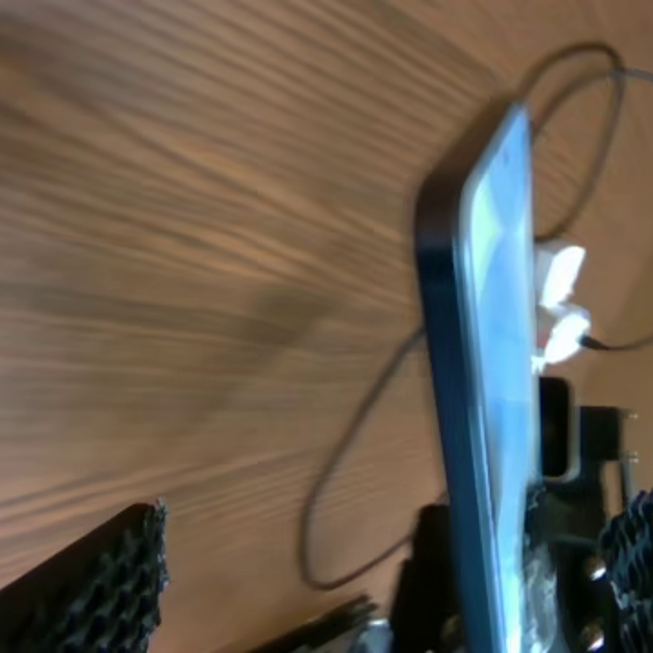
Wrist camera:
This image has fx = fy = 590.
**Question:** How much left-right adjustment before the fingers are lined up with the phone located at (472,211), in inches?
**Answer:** right: 0.5 in

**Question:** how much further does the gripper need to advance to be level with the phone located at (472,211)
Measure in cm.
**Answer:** 0.5 cm

